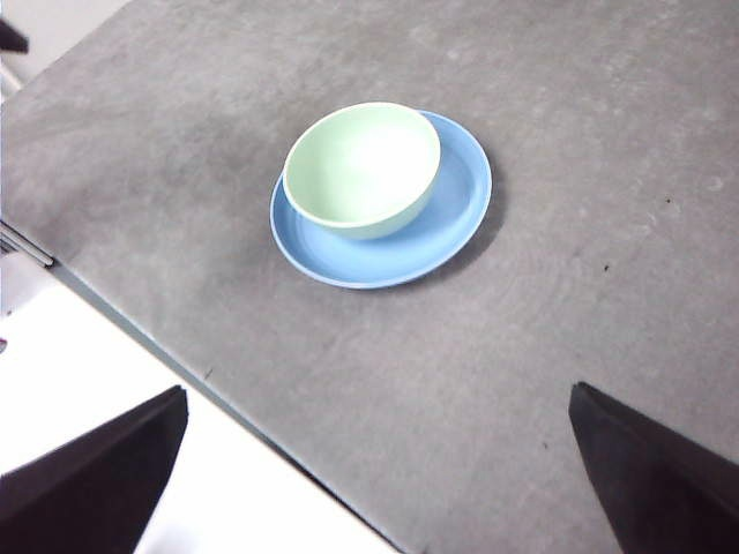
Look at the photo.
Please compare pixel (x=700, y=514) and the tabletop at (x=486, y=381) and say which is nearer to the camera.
pixel (x=700, y=514)
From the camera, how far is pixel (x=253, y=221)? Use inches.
19.9 in
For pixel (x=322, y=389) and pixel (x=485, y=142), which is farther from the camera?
pixel (x=485, y=142)
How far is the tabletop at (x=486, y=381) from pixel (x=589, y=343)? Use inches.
3.1 in
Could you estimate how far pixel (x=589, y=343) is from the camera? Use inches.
14.9 in
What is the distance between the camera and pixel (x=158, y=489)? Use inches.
4.3 in
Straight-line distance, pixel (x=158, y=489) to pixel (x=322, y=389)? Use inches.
11.6 in
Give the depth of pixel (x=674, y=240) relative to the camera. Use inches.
15.9 in
